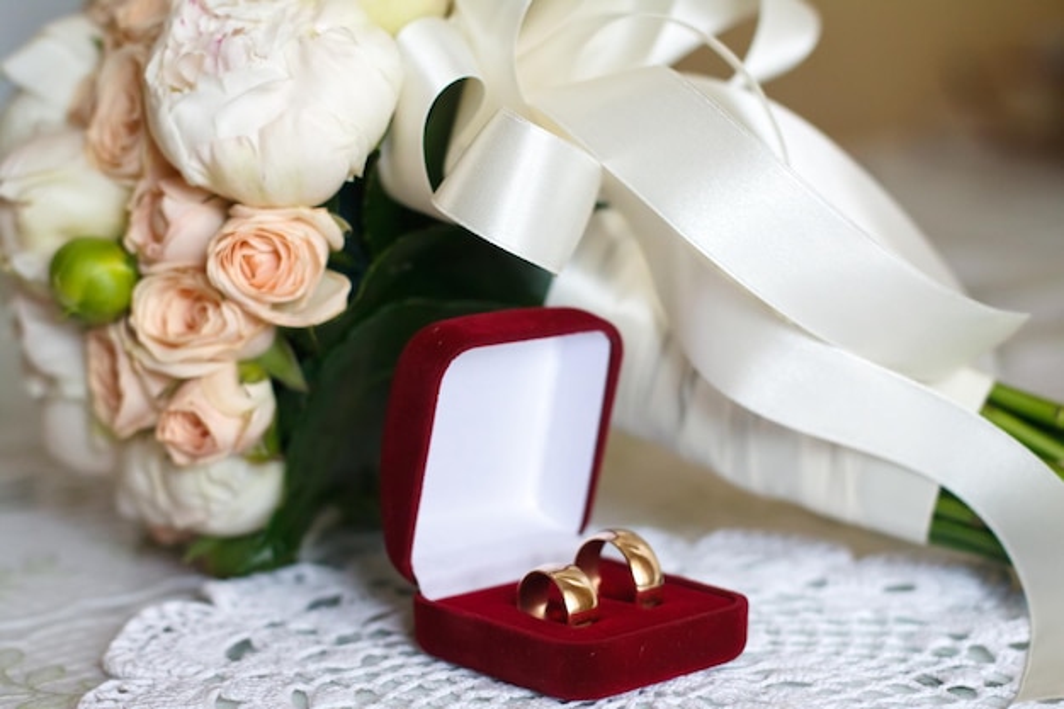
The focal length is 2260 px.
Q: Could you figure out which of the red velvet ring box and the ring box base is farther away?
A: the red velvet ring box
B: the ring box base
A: A
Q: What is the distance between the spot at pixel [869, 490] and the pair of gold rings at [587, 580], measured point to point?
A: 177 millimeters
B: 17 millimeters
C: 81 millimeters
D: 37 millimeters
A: C
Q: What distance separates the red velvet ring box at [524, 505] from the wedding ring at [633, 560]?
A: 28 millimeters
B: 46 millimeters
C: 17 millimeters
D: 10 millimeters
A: B
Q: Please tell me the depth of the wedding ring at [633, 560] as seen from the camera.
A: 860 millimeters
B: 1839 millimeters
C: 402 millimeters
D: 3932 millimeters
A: C
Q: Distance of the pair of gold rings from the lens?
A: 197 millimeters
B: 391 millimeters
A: B
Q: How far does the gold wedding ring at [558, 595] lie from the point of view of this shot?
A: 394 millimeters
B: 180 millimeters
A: A
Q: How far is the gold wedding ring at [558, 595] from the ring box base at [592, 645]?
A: 21 millimeters
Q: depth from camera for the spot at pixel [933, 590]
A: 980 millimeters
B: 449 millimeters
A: B
